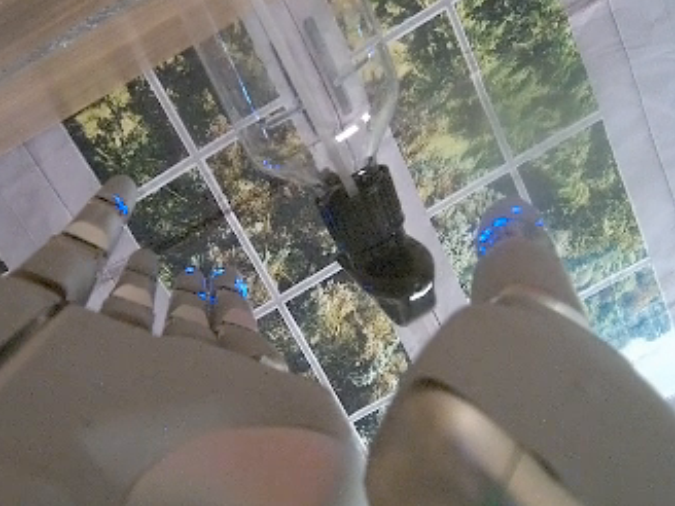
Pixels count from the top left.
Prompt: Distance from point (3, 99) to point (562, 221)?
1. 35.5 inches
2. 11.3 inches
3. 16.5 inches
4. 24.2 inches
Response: 4. 24.2 inches

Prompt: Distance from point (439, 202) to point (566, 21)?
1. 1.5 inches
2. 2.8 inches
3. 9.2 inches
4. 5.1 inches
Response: 3. 9.2 inches

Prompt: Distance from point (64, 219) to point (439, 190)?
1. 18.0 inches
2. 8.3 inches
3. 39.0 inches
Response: 1. 18.0 inches

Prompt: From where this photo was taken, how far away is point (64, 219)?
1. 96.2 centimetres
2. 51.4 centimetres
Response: 2. 51.4 centimetres

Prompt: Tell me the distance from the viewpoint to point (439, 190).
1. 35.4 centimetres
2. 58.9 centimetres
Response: 2. 58.9 centimetres

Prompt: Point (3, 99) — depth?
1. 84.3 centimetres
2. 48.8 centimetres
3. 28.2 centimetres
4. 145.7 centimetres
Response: 3. 28.2 centimetres

